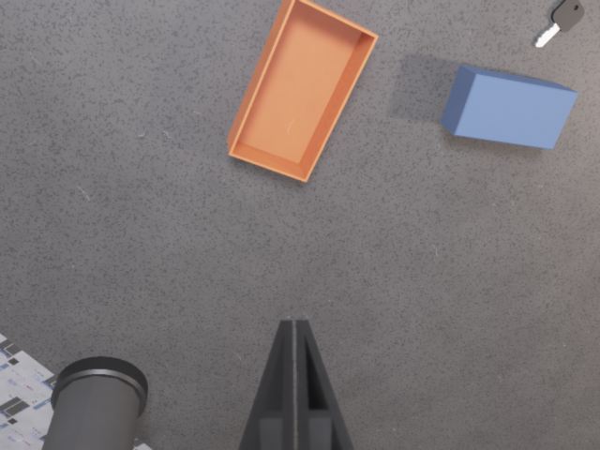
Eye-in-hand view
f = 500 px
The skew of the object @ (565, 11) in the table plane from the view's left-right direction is 47 deg.
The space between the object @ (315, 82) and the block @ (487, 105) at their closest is 3.3 inches.
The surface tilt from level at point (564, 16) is 0 deg.
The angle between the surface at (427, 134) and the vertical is 90 deg.
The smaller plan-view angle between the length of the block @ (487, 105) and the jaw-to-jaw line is 12 deg.
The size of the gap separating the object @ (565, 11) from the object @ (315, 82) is 5.6 inches.
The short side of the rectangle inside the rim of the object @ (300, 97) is 2.4 inches.
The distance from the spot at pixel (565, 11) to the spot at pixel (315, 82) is 8.0 inches.
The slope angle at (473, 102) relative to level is 1 deg.
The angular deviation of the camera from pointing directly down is 32 deg.
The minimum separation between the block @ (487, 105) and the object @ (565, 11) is 1.0 inches.
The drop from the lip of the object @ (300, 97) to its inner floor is 1.2 inches.
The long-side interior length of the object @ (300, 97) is 4.5 inches.
